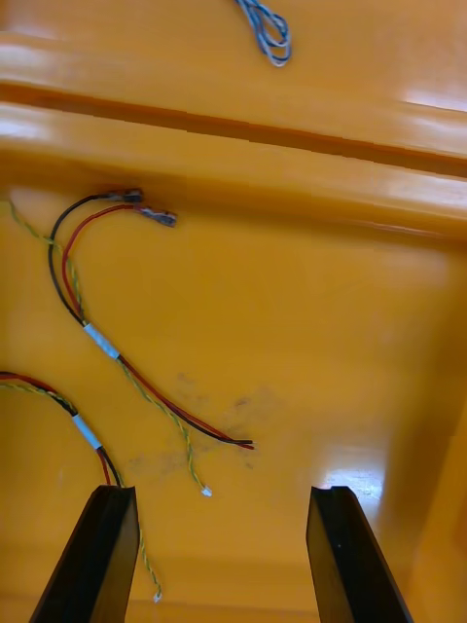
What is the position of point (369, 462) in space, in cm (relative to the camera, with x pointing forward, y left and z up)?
(23.8, -9.0, -9.5)

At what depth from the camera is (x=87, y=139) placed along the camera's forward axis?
12.8 cm

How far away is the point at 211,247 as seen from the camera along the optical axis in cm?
20.2

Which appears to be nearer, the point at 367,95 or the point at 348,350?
the point at 367,95

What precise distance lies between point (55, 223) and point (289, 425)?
0.172 m

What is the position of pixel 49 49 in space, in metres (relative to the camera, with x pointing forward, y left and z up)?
(0.122, 0.057, 0.084)

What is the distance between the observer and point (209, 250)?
7.96 inches

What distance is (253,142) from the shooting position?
131 mm

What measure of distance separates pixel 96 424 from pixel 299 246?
152 millimetres

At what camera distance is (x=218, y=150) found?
131 mm

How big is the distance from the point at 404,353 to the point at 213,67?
0.183m

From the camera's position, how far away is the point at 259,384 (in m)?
0.222

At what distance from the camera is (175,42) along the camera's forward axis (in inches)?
7.00

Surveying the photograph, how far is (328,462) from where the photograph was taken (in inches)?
9.32

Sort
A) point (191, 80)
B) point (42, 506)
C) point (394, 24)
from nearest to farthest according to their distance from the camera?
point (191, 80) → point (394, 24) → point (42, 506)

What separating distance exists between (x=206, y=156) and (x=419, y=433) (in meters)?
0.208

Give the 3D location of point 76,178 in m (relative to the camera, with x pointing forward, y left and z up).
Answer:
(0.188, 0.073, 0.065)

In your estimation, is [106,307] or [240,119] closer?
[240,119]

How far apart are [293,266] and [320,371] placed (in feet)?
0.208

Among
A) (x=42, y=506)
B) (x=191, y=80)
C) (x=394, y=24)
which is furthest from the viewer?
(x=42, y=506)

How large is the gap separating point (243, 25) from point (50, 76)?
0.102 meters

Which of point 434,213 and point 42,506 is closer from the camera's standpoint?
point 434,213

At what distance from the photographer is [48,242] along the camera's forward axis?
196mm
